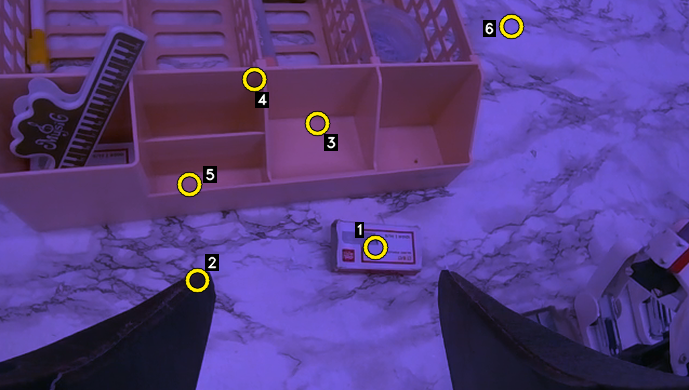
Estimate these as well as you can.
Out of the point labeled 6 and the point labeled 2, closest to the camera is the point labeled 2.
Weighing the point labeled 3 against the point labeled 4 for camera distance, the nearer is the point labeled 4.
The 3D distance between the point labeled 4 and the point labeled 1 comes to six inches.
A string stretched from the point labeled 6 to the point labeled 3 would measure eleven inches.
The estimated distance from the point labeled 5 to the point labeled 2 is nine inches.
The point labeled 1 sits fourteen inches from the camera.
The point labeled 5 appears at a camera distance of fourteen inches.
